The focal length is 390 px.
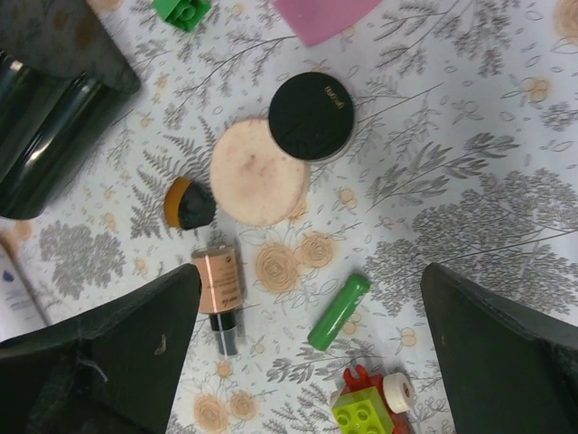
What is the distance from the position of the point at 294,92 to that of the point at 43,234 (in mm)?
356

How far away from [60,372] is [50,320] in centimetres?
48.3

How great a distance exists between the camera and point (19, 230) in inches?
18.86

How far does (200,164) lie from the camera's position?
1.172 feet

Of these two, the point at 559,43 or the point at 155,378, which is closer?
the point at 155,378

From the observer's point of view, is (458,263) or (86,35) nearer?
(458,263)

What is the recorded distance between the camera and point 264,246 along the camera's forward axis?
1.111ft

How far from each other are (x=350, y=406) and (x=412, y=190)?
15.9 centimetres

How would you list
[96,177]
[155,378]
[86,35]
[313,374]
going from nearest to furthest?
[155,378]
[313,374]
[86,35]
[96,177]

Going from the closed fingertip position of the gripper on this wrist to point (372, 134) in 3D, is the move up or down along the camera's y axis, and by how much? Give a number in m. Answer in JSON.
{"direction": "up", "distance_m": 0.082}

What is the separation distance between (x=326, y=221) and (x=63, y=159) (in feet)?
0.84

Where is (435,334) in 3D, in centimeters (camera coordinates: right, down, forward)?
(5.0, 4.0, 12.9)

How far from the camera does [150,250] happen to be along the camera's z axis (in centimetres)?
39.5

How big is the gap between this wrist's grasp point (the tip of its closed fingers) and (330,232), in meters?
0.17

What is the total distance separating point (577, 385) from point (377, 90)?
256 millimetres

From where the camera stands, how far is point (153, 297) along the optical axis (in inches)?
4.20

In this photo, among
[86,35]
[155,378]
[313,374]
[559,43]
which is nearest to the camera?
[155,378]

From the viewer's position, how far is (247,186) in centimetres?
32.4

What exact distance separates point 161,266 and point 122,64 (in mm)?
191

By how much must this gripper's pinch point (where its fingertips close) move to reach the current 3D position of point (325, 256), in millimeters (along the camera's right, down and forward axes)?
(22, 12, 166)

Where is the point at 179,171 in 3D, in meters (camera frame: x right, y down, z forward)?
(-0.101, -0.042, 0.368)

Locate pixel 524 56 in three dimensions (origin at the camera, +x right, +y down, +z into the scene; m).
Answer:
(0.151, -0.103, 0.241)

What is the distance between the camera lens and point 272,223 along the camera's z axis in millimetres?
318

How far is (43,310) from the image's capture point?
0.48 metres

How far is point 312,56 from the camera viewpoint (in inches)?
11.87

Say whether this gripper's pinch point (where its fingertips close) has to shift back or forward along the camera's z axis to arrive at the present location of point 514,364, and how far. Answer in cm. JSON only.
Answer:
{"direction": "back", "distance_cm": 7.2}
